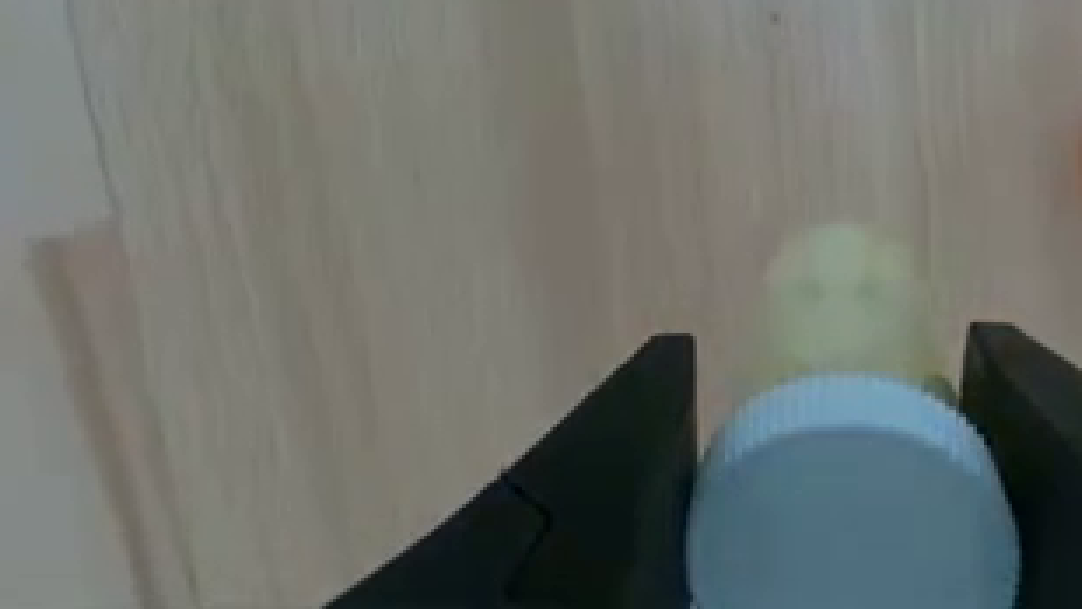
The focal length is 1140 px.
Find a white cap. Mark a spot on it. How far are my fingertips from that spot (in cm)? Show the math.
Where the fingertips would meet: at (810, 379), depth ≈ 10.9 cm
White cap: at (849, 509), depth ≈ 8.4 cm
Forward = object depth - fingertip depth = 8.4 - 10.9 = -2.5 cm
Right of the fingertips ≈ 0.1 cm
Down from the fingertips ≈ 0.5 cm
Total distance = √(forward² + right² + down²) = √((-2.5)² + 0.1² + 0.5²) = 2.6 cm
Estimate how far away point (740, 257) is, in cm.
16.3
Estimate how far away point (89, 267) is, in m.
0.196
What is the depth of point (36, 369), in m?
0.196
